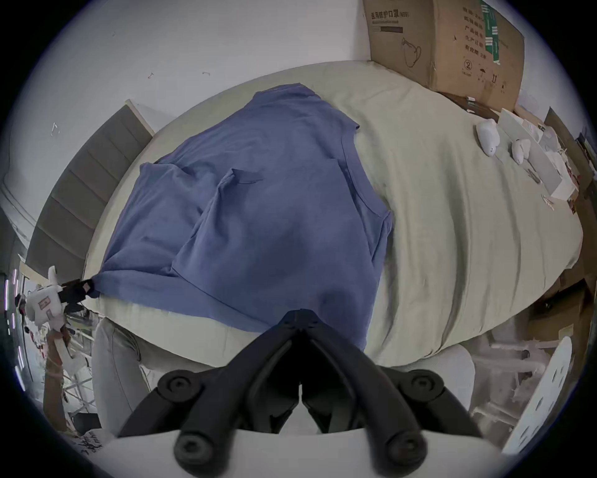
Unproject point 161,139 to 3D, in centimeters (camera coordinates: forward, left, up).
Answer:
(61.6, 68.9, 50.3)

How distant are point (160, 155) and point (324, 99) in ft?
1.890

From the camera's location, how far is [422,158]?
0.626 ft

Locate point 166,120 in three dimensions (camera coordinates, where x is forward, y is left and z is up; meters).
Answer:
(0.805, 0.907, 0.819)

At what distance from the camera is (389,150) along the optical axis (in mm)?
206

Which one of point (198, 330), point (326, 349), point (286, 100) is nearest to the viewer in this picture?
point (326, 349)

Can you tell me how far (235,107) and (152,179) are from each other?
1.116 ft

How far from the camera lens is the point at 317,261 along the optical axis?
0.546 ft

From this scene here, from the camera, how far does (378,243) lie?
0.155 m

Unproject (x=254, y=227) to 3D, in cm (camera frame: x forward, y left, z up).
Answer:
(19.6, 4.9, 1.4)

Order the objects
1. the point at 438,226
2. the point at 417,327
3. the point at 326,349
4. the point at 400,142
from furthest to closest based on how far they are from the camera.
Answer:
the point at 400,142, the point at 438,226, the point at 417,327, the point at 326,349

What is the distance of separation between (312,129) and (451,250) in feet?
0.871

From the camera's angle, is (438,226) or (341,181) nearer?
(438,226)

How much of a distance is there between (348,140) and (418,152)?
0.350 ft

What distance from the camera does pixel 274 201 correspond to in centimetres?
20.2

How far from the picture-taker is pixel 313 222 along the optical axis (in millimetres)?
182

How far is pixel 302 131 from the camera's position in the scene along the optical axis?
0.264 m

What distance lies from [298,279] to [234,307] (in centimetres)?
7.5

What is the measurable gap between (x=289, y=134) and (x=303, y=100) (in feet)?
0.398

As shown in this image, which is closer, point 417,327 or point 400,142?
point 417,327

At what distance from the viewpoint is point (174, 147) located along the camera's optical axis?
1.457 ft

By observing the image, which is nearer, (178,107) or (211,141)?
(211,141)

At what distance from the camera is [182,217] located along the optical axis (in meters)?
0.244
